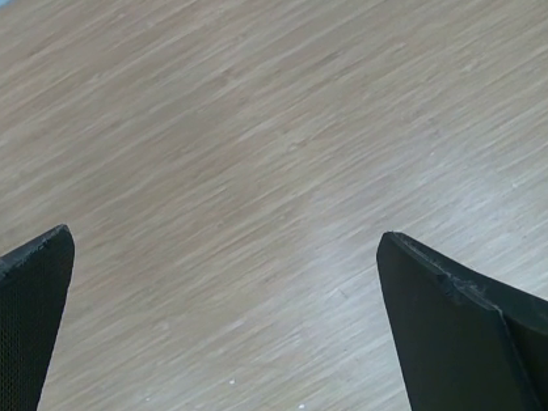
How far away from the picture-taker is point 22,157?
1.420ft

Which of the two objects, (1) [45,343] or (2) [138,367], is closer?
(1) [45,343]

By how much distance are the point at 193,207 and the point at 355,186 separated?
13.7cm

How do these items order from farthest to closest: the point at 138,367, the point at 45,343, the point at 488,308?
1. the point at 138,367
2. the point at 45,343
3. the point at 488,308

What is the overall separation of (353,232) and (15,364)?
349 millimetres

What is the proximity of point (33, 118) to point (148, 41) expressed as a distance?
12.2 centimetres

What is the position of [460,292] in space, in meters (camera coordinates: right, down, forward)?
(0.035, 0.016, 0.101)

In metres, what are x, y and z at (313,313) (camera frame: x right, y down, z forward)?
(0.032, 0.089, 0.433)

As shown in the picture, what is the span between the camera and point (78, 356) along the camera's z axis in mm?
430

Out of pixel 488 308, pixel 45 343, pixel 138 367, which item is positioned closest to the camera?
pixel 488 308

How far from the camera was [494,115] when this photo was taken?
43.7 centimetres

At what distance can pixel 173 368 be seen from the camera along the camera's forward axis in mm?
431

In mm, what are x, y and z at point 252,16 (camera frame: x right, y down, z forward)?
(-19, -164, 437)

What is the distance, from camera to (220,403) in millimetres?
431

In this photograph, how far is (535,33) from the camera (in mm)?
438

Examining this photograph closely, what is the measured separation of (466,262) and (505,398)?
0.368 m

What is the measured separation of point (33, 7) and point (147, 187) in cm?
19.4

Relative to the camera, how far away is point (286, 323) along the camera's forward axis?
0.432 m

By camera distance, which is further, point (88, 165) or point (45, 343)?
point (88, 165)

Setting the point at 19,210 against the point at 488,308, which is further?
the point at 19,210

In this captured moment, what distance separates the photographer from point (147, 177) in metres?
0.434

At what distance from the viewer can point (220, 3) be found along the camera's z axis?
437mm

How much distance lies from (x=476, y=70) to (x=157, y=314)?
0.338 metres
